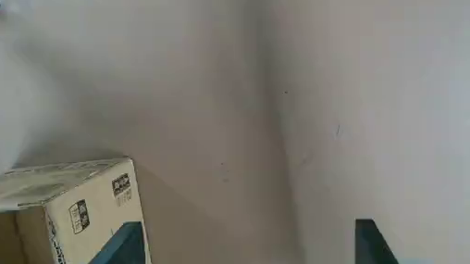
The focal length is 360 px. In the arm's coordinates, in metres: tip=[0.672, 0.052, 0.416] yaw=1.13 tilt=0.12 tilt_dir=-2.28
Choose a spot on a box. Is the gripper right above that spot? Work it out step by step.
Box: at (45, 220)
Going straight down, the gripper lands at: (298, 110)
Error right in the image ≈ -0.273 m
Error up in the image ≈ -0.101 m
Image right, in the arm's axes = (cos(yaw), sin(yaw)) = (cos(1.13), sin(1.13)) = (0.427, 0.904)
Image up, in the arm's axes = (-sin(yaw), cos(yaw)) = (-0.904, 0.427)
Move = error right × image right + error up × image up = -0.273 × (0.427, 0.904) + (-0.101) × (-0.904, 0.427) = (-0.025, -0.290) m
Target = tip + move = (0.672, 0.052) + (-0.025, -0.290) = (0.647, -0.238) m
Length of the move = √((-0.025)² + (-0.290)²) = 0.291 m
Lined up (within 0.02 m)? 0.291 ≥ 0.02, so no
